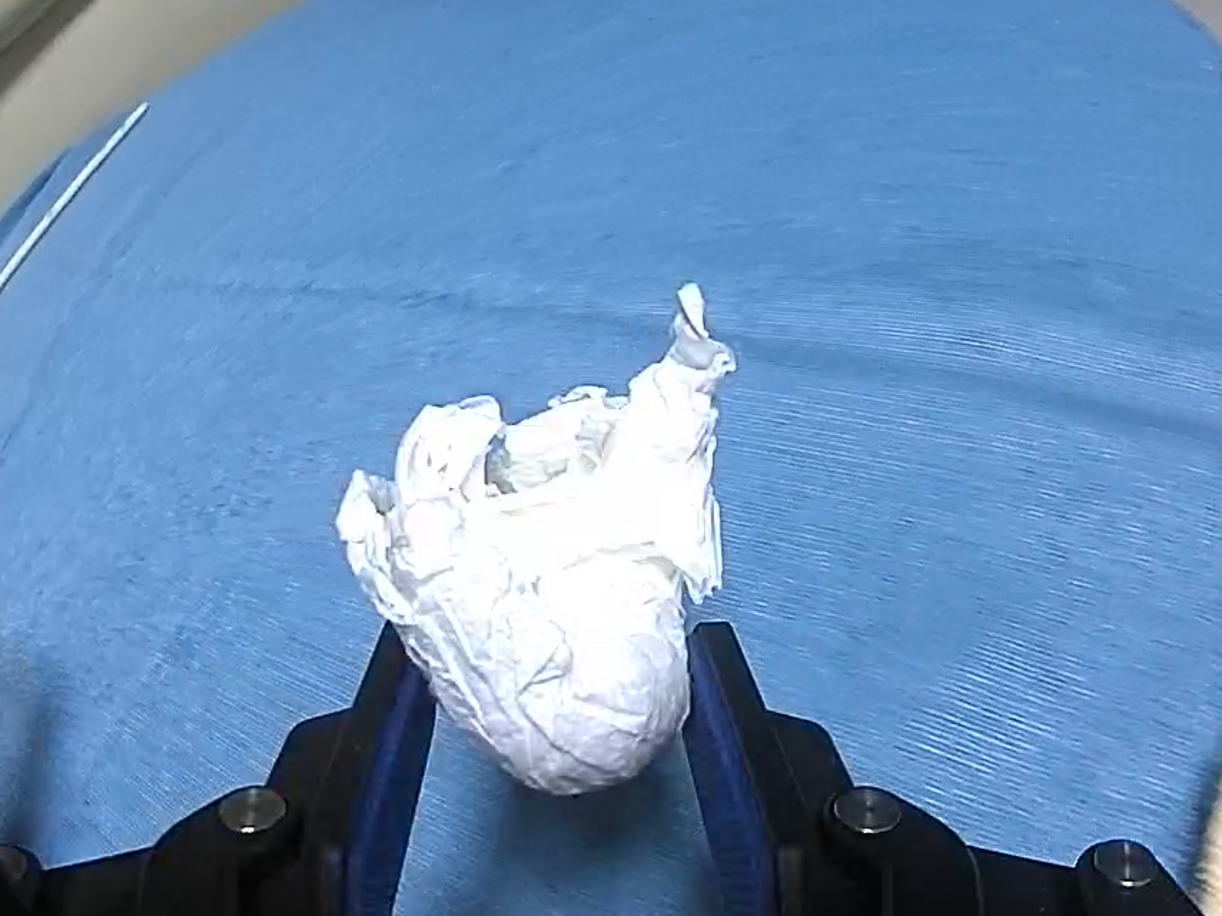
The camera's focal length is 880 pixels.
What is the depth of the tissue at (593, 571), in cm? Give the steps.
True size ≈ 4.8 cm
Edges: (522, 420), (671, 738)
Apparent size = √((671 − 522)² + (738 − 420)²) = 351 px
Distance from the camera = focal length × true size / apparent size = 880 × 4.8 / 351 = 12.0 cm
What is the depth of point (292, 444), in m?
0.300
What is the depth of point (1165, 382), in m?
0.183
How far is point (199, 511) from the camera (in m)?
0.296
